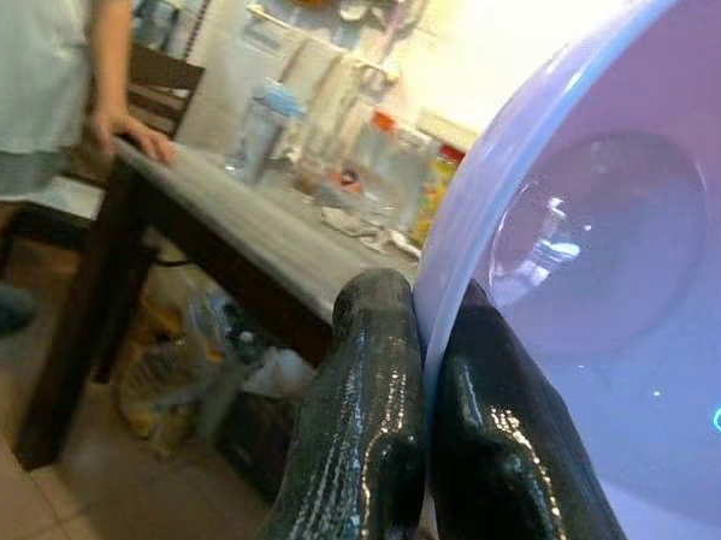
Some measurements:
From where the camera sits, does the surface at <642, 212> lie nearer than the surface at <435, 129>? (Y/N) Y
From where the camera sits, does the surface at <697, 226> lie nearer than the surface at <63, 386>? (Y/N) Y
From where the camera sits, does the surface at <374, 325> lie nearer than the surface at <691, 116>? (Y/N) Y
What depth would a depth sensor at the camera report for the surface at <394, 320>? 7.1cm
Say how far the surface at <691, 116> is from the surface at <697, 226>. 3.5cm
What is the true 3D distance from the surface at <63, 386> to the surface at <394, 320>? 105.7cm
